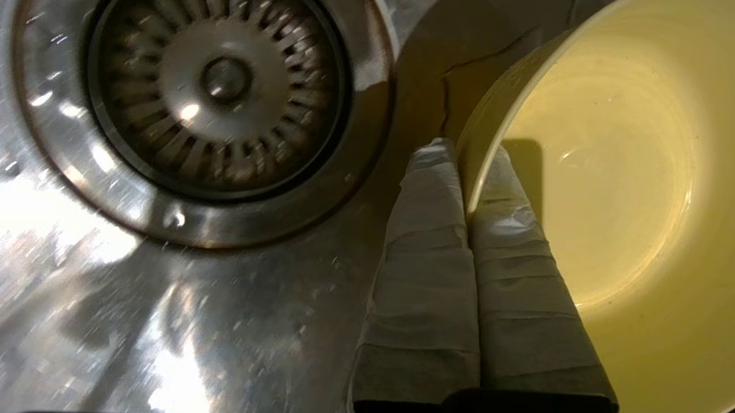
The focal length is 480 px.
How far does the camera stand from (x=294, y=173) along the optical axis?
18.2cm

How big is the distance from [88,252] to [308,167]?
7.8 centimetres

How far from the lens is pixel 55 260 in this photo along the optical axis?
0.547ft

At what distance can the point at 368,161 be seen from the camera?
18.6 centimetres

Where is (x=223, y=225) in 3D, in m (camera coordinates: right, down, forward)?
(-0.052, 0.007, 0.181)

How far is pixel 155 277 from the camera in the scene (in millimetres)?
176

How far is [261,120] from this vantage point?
0.614 feet

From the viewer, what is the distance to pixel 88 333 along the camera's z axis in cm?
17.2

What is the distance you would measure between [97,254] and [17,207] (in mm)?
28

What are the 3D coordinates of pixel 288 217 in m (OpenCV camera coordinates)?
(-0.029, 0.004, 0.182)

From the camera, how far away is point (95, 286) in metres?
0.170

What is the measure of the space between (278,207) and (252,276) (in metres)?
0.028

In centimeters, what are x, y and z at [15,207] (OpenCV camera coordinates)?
(-11.3, 0.0, 16.4)

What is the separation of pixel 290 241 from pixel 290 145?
0.036m

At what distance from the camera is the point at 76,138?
16.7 cm

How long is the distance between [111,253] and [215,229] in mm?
34

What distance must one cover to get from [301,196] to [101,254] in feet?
0.226

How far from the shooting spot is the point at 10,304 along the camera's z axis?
0.542 feet
